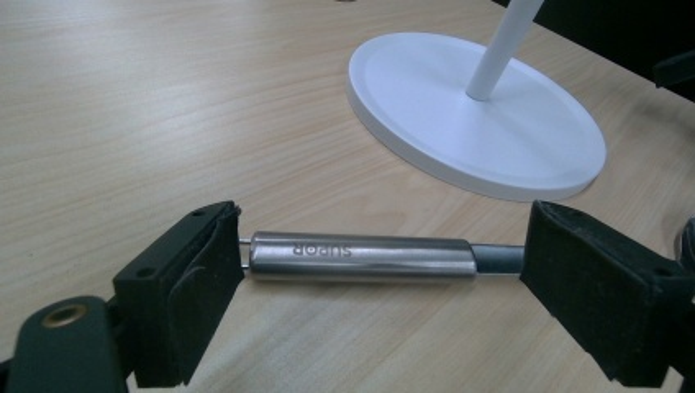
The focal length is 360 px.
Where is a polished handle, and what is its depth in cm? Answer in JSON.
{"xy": [361, 254], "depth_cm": 15.6}
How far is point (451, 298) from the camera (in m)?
0.166
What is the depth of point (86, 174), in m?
0.174
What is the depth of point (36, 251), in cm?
14.3
